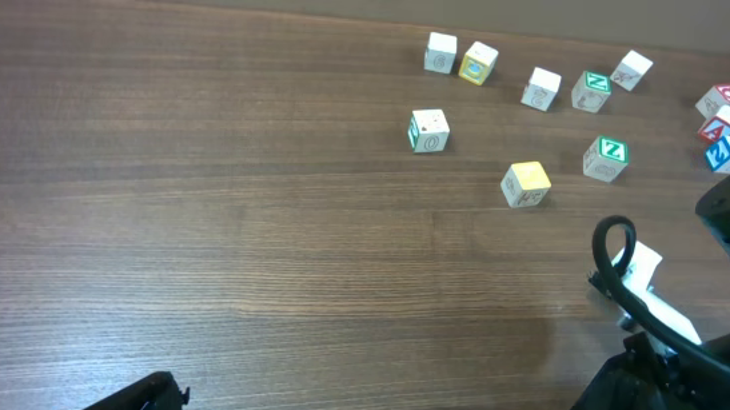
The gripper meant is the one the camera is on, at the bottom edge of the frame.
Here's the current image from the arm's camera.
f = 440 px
<question>The oval-marked cube at column 606, row 155, left of the hand or right of it?</question>
<answer>right</answer>
<question>From the fingertips, how far forward (along the gripper axis) is the oval-marked cube at column 606, row 155? A rough figure will do.</question>
<answer>14 inches</answer>
